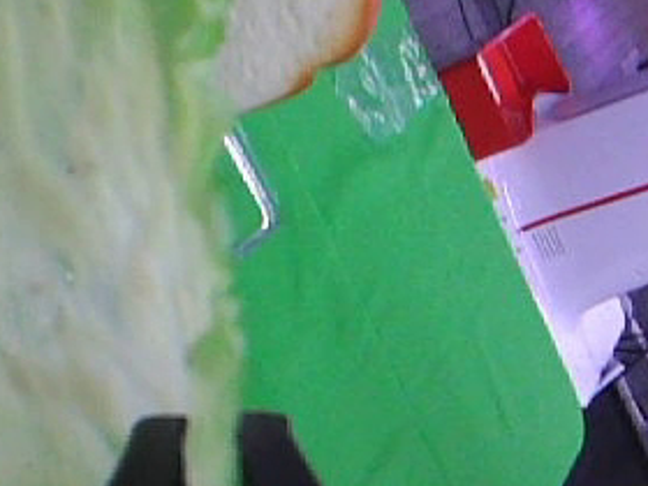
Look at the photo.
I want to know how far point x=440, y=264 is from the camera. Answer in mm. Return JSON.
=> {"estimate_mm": 638}
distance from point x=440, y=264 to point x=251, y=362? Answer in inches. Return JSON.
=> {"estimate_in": 7.7}
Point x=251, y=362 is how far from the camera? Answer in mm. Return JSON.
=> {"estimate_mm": 471}
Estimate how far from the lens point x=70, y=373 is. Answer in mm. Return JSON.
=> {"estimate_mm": 133}
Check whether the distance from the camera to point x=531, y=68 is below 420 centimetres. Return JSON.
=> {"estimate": true}
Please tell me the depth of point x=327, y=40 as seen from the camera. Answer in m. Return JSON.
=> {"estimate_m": 0.371}
